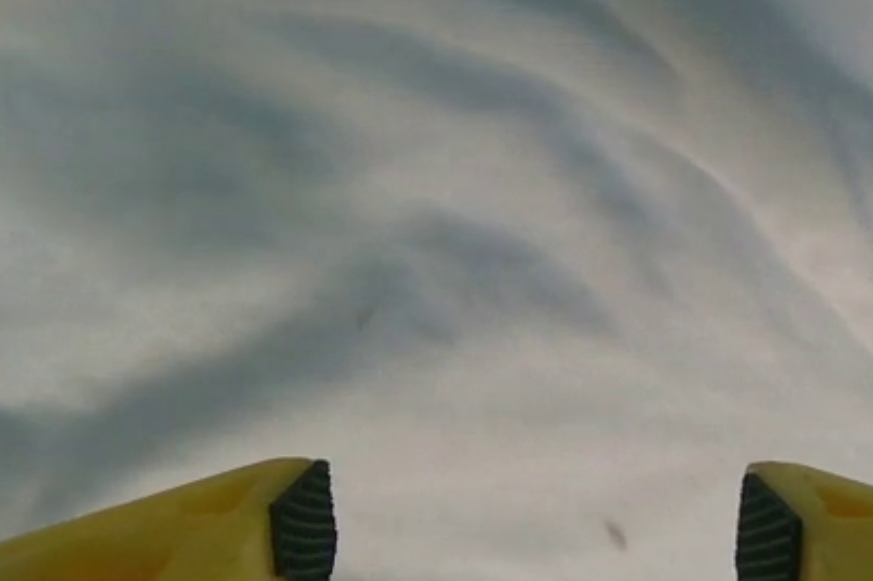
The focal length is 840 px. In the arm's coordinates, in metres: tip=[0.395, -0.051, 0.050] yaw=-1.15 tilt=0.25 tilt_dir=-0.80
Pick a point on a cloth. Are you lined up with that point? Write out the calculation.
Cloth: at (449, 91)
Where the gripper would land: (467, 314)
Gap right in the picture ~ -0.002 m
Gap up in the picture ~ 0.036 m
Picture right, in the arm's axes = (cos(yaw), sin(yaw)) = (cos(-1.15), sin(-1.15)) = (0.408, -0.913)
Picture up, in the arm's axes = (-sin(yaw), cos(yaw)) = (0.913, 0.408)
Move = gap right * picture right + gap up * picture up = -0.002 * (0.408, -0.913) + 0.036 * (0.913, 0.408) = (0.032, 0.017) m
New position = tip + move = (0.395, -0.051) + (0.032, 0.017) = (0.427, -0.034) m
Distance to move = sqrt(0.032**2 + 0.017**2) = 0.036 m
Lined up (within 0.02 m)? 0.036 >= 0.02, so no
